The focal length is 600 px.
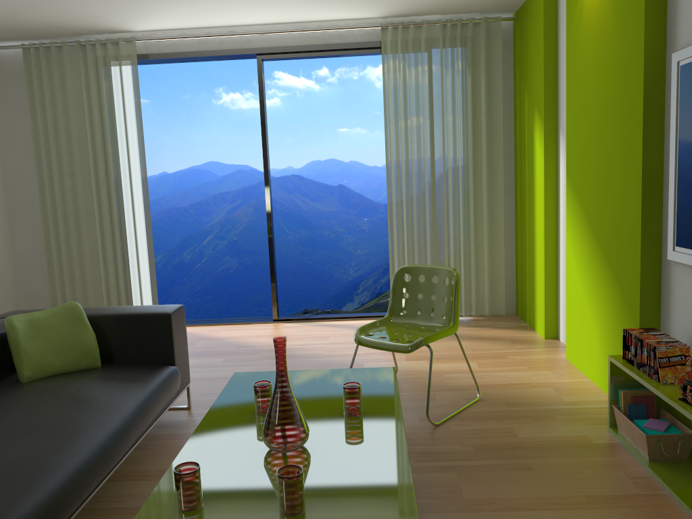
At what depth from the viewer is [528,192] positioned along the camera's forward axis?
492 centimetres

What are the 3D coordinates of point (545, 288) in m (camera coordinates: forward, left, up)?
(4.57, -1.52, -0.22)

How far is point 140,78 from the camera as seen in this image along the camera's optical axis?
10.6 metres

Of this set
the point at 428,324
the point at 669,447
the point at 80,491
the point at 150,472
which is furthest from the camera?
the point at 428,324

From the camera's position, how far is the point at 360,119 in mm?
11395

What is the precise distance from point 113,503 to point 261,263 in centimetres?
930

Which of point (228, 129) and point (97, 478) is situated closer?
point (97, 478)

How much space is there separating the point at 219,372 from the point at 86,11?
288cm

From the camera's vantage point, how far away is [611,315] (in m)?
3.31

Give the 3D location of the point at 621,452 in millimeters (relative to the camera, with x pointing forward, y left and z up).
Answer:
(2713, -1247, -873)

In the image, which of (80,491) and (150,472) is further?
(150,472)

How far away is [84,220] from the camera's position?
539cm

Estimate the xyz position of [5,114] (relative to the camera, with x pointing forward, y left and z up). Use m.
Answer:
(5.43, 3.09, 1.31)

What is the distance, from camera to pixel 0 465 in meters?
2.03

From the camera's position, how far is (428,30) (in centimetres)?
508

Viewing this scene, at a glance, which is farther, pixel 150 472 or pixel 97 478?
pixel 150 472

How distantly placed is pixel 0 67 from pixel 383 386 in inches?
189

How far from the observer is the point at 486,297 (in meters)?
5.35

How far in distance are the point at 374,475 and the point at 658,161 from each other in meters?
2.06

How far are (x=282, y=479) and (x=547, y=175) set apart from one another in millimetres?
3482

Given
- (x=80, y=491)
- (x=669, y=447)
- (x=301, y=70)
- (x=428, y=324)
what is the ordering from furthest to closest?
1. (x=301, y=70)
2. (x=428, y=324)
3. (x=669, y=447)
4. (x=80, y=491)

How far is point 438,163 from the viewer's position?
5231mm

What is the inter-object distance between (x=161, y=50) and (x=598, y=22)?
367 centimetres
